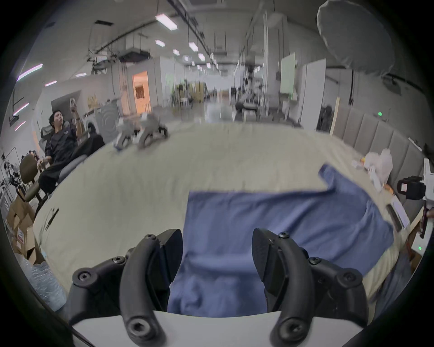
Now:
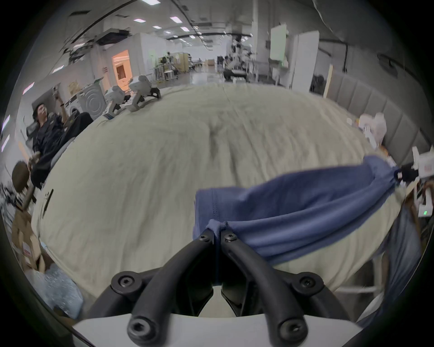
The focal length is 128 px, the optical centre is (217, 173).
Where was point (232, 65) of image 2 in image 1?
[244, 98]
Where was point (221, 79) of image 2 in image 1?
[234, 111]
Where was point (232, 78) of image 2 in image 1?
[243, 111]
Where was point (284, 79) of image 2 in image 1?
[293, 112]
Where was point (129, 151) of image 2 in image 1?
[129, 199]
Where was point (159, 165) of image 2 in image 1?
[151, 224]
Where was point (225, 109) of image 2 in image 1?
[224, 162]
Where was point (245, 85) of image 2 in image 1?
[251, 126]
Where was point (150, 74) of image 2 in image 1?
[167, 100]
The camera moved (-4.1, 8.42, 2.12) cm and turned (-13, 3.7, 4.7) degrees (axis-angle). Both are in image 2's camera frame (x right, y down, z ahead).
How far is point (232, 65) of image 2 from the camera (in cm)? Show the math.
In image 1: (244, 98)
Lens distortion: too large to triangulate
Estimated depth ≈ 288.7 cm
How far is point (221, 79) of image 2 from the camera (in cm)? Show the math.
In image 1: (234, 111)
Lens distortion: too large to triangulate
Estimated depth ≈ 342.0 cm
